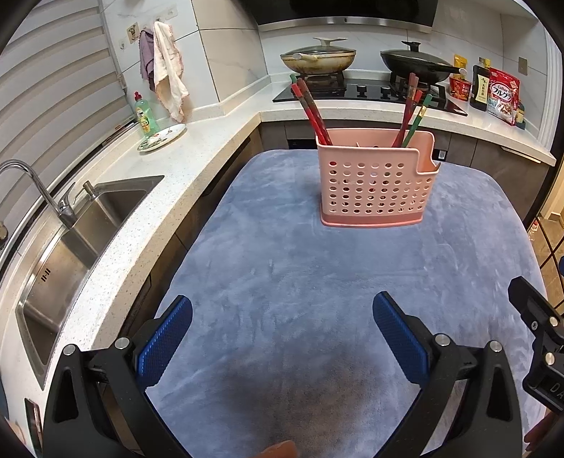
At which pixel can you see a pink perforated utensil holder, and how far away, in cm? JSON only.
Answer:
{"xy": [375, 180], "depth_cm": 28.3}

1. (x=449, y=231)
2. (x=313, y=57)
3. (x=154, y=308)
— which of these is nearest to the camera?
(x=449, y=231)

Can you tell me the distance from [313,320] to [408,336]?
8.03 inches

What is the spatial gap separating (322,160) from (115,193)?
62.1 centimetres

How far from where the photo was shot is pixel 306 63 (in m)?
0.66

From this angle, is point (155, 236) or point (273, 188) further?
point (273, 188)

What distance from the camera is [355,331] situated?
243 mm

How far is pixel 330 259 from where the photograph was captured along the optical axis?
0.32 metres

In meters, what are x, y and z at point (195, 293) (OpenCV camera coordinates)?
(-0.133, 0.098, 0.312)

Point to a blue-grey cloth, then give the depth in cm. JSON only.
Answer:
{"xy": [298, 269], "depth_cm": 31.6}

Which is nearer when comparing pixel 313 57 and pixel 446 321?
pixel 446 321

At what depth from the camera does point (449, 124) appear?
508mm

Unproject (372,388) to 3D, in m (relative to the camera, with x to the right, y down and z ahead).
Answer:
(0.104, 0.183, 0.190)

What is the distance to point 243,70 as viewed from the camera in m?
0.80

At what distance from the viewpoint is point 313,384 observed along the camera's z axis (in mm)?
207

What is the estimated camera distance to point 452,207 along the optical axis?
1.133 ft

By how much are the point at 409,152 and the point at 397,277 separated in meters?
0.17

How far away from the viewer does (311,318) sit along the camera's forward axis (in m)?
0.27

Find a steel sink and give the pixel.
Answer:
(74,240)

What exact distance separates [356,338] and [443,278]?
0.16 metres
